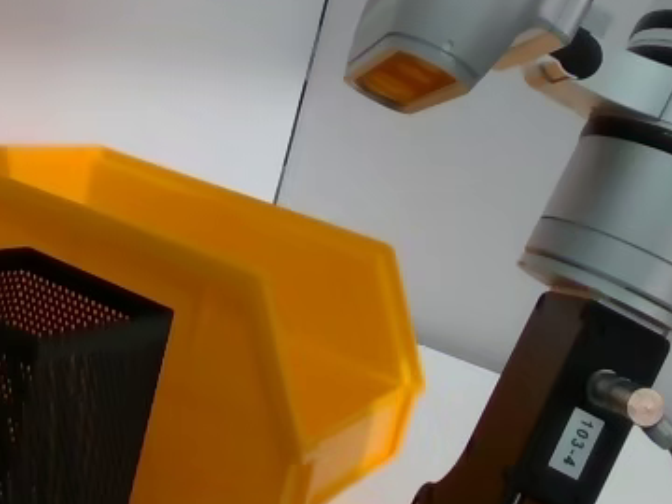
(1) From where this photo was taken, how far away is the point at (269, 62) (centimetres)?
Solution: about 82.3 centimeters
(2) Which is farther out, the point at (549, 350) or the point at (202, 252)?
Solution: the point at (202, 252)
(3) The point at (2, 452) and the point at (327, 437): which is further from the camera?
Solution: the point at (327, 437)
